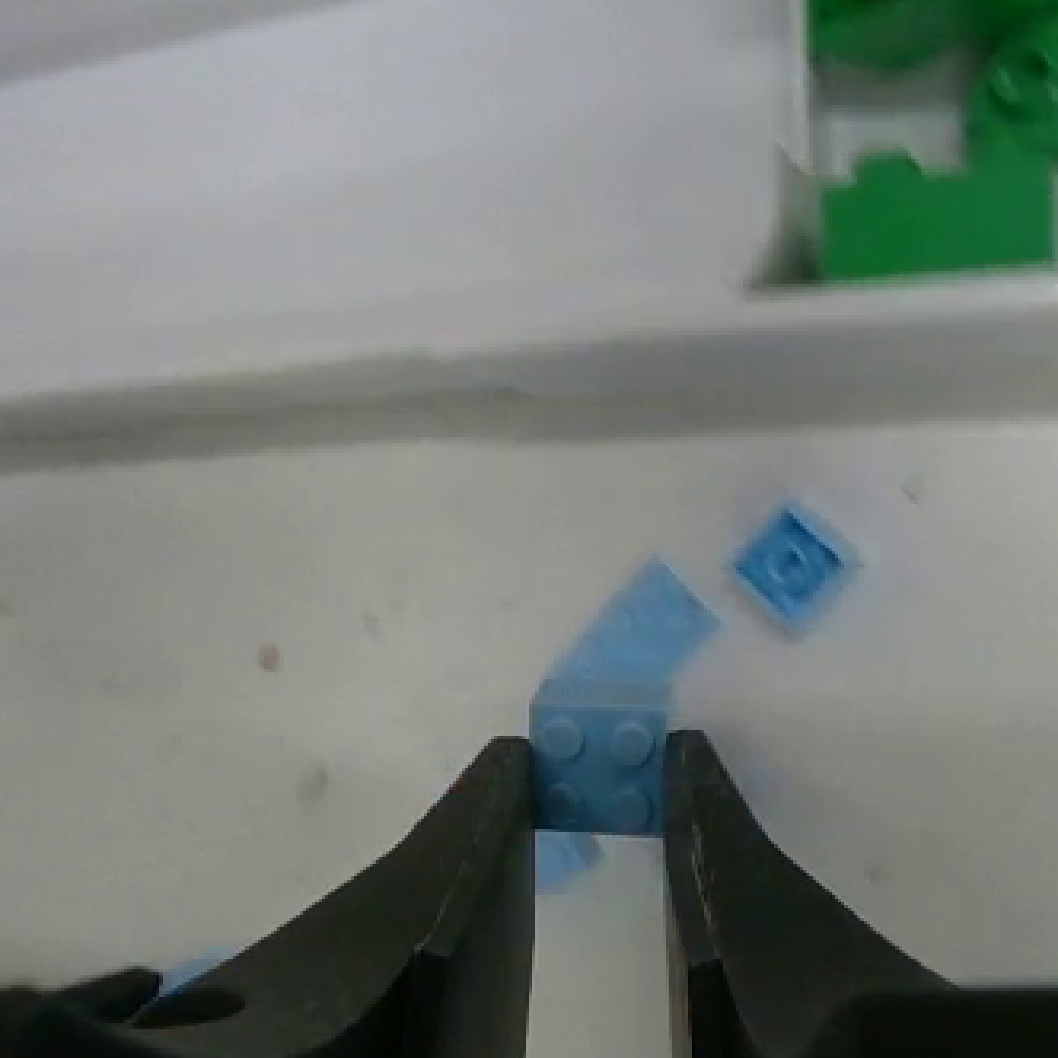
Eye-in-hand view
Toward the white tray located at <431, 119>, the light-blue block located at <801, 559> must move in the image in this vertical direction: up.
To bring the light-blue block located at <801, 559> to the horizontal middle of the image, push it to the left.
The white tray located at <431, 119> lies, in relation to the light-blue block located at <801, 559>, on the left side of it in the image.
